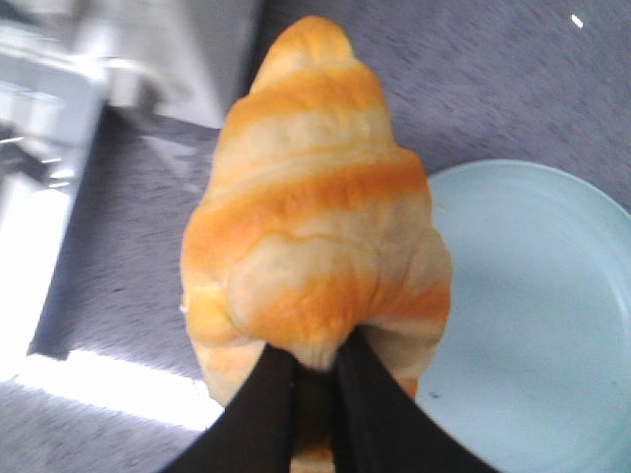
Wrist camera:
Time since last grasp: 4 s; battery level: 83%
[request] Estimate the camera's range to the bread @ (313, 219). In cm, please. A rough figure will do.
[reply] 10 cm
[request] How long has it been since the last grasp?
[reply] It has been 4 seconds since the last grasp.
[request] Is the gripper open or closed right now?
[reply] Closed on an item
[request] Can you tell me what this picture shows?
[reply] A dark gripper holds a croissant-like piece of bread close to the camera, above a dark speckled surface with a pale round plate on the right and blurry shiny metallic objects on the left.
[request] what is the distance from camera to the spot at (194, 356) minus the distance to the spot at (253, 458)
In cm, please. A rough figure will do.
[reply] 22 cm
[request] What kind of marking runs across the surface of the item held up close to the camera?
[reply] It has alternating bands of darker orange-brown and pale cream.
